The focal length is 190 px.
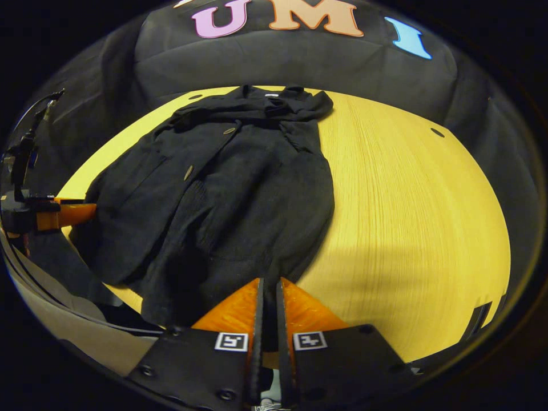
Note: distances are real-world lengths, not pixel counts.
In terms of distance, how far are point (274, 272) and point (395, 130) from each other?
439 mm

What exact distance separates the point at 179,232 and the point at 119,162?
0.828 ft

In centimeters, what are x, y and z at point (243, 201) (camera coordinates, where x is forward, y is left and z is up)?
(17.9, 2.9, 0.5)

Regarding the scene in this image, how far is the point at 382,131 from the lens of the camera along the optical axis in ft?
1.08

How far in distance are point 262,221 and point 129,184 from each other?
0.677ft

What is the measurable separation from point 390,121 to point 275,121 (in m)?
0.33

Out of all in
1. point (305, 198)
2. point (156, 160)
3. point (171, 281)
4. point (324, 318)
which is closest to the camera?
point (324, 318)

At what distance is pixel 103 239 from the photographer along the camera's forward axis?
14.9 cm

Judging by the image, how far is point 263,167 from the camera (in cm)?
21.4

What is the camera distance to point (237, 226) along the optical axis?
0.550 feet

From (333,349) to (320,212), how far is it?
0.453 feet

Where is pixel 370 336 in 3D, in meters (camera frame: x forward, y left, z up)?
(0.053, -0.043, -0.061)

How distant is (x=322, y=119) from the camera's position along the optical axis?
13.45 inches

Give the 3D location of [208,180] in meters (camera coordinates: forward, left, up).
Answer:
(0.207, 0.074, 0.034)

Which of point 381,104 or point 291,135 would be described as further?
point 381,104

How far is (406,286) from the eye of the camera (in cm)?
12.7

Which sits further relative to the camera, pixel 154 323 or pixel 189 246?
pixel 189 246

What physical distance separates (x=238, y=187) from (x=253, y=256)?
3.15 inches

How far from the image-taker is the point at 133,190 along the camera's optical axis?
20.0cm

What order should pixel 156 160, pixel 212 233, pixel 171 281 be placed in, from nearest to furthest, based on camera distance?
pixel 171 281 → pixel 212 233 → pixel 156 160

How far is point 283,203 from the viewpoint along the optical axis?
18.7cm

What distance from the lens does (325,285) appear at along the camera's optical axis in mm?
135

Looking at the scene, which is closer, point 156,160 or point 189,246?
point 189,246
